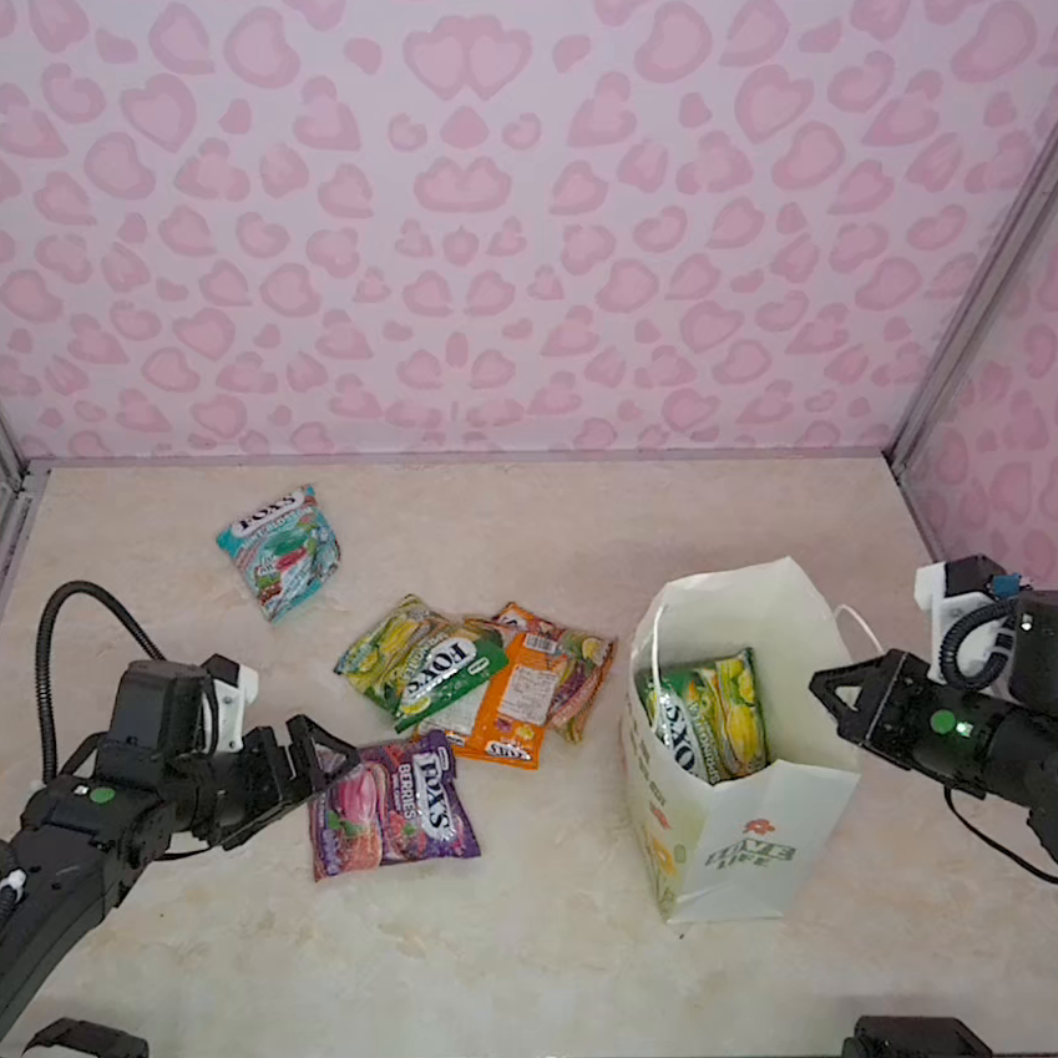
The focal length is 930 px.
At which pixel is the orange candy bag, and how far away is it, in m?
(547, 678), 0.964 m
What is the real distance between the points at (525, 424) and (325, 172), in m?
0.42
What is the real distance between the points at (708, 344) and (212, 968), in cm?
88.1
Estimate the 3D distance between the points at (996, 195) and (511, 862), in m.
0.86
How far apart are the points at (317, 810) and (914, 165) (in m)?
0.90
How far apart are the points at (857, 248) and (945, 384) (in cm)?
24.6
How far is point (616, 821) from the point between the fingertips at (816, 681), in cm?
29.3
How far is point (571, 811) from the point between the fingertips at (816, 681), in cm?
31.4
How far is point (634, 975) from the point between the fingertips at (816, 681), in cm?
32.7
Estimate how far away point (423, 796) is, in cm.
89.5
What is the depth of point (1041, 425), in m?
1.02
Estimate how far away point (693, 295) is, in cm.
108.5
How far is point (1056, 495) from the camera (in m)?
1.01
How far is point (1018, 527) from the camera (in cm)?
106.5
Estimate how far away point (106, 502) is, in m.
1.19
